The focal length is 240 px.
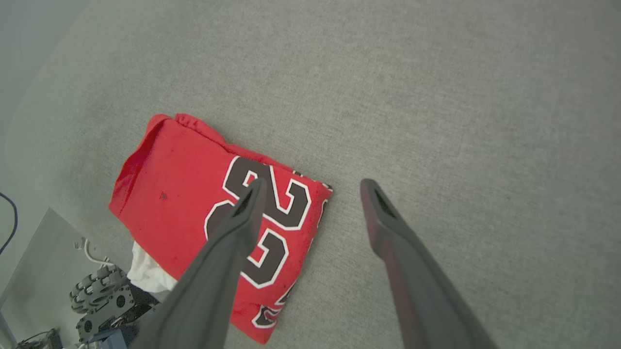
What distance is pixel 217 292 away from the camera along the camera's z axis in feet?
0.204

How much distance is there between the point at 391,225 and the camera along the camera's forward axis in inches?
3.18

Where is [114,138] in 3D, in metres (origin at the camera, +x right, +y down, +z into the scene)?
(-0.266, -0.043, 0.321)

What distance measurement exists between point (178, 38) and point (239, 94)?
0.545 ft

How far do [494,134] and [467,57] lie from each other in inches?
3.37

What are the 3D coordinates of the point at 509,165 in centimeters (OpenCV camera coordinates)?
(16.8, -0.4, 19.5)

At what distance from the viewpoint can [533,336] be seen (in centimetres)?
16.3

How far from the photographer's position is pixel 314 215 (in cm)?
19.8

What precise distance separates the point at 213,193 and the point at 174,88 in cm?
17.9

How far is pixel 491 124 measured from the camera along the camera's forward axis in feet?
0.681

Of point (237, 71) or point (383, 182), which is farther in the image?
point (237, 71)

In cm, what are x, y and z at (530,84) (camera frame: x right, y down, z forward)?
(20.3, -7.9, 21.1)

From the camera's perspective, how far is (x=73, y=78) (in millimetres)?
396

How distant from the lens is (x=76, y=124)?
355mm

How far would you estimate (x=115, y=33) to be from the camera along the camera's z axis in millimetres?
401

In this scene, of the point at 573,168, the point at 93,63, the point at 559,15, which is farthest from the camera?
the point at 93,63

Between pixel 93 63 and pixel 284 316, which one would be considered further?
pixel 93 63

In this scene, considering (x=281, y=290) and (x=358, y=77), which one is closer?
(x=281, y=290)

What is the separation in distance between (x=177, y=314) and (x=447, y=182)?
211mm

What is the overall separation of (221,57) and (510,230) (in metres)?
0.356

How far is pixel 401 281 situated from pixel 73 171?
0.455 metres

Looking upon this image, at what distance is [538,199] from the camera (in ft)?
0.603

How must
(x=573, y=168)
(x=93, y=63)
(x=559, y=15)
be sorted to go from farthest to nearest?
(x=93, y=63)
(x=559, y=15)
(x=573, y=168)
